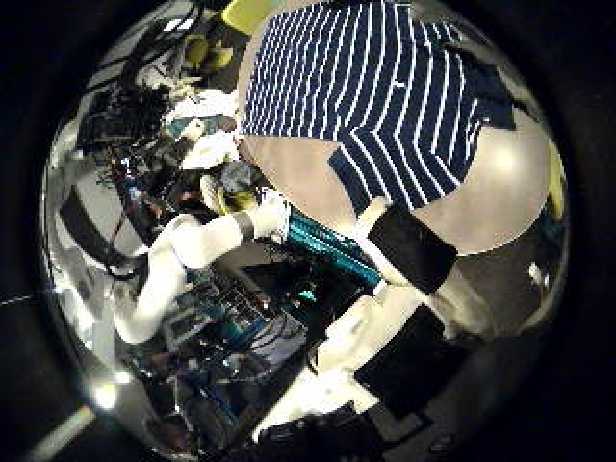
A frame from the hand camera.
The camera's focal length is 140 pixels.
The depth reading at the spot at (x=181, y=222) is 11.8 inches.
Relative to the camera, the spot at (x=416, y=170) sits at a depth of 6.8 inches.
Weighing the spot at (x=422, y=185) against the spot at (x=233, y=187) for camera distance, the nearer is the spot at (x=422, y=185).
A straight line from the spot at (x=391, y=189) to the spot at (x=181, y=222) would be 18.1 inches long.
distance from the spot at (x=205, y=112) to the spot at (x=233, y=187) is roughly 32.2 inches
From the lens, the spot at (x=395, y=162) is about 7.4 inches away.
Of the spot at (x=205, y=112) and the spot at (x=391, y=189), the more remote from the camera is the spot at (x=205, y=112).
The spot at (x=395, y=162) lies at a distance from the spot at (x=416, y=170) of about 1.4 inches.
